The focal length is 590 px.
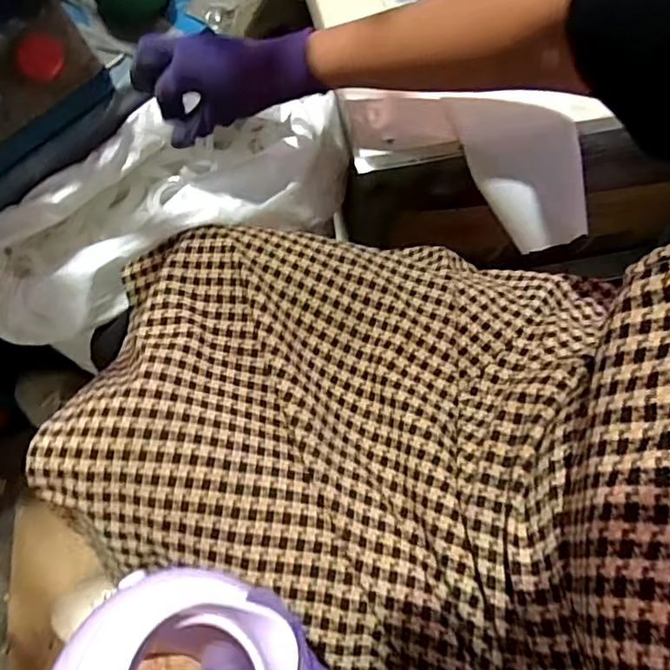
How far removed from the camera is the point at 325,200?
2.010ft

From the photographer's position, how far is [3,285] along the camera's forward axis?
0.585 meters

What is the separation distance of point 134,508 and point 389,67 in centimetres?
38.2

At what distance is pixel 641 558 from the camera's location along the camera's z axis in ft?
0.825

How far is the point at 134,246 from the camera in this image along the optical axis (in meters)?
0.552

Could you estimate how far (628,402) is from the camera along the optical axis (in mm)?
282

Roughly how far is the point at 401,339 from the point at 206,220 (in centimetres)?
23.8

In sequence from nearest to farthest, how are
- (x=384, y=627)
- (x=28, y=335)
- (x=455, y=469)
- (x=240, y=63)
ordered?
(x=384, y=627) < (x=455, y=469) < (x=240, y=63) < (x=28, y=335)

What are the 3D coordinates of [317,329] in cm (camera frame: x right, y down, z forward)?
(-1.7, -0.7, 48.9)

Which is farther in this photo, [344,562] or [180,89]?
[180,89]

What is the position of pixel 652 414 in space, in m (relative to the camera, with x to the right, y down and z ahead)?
(0.136, 0.032, 0.272)

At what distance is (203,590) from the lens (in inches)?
12.94

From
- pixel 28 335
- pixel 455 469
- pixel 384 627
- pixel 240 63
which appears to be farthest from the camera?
pixel 28 335

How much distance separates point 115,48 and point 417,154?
35.7 centimetres

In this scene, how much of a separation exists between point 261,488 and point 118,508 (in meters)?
0.098

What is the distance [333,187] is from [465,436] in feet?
0.992

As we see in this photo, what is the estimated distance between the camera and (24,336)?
58.0 centimetres

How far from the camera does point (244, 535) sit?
0.398 meters

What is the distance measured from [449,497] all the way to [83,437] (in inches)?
9.92

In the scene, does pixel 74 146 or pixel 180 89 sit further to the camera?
pixel 74 146

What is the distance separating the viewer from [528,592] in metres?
0.349

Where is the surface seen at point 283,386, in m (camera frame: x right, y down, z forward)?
(-0.040, 0.036, 0.441)

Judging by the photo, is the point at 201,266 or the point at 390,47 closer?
the point at 390,47
